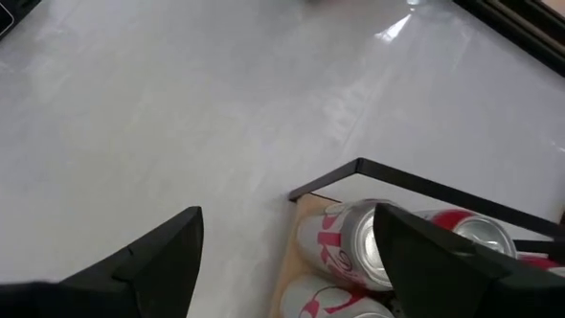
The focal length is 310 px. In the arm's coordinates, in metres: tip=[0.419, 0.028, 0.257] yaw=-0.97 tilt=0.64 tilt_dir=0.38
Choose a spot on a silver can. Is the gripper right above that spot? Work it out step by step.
Silver can: at (467, 224)
Going straight down, the gripper lands at: (230, 248)
Error right in the image ~ 0.157 m
Error up in the image ~ 0.013 m
Image right, in the arm's axes = (cos(yaw), sin(yaw)) = (cos(-0.97), sin(-0.97)) = (0.565, -0.825)
Image up, in the arm's axes = (-sin(yaw), cos(yaw)) = (0.825, 0.565)
Move = error right * image right + error up * image up = 0.157 * (0.565, -0.825) + 0.013 * (0.825, 0.565) = (0.099, -0.122) m
Target = tip + move = (0.419, 0.028) + (0.099, -0.122) = (0.518, -0.094) m
Distance to move = sqrt(0.099**2 + (-0.122)**2) = 0.157 m
Lined up (within 0.02 m)? 0.157 >= 0.02, so no
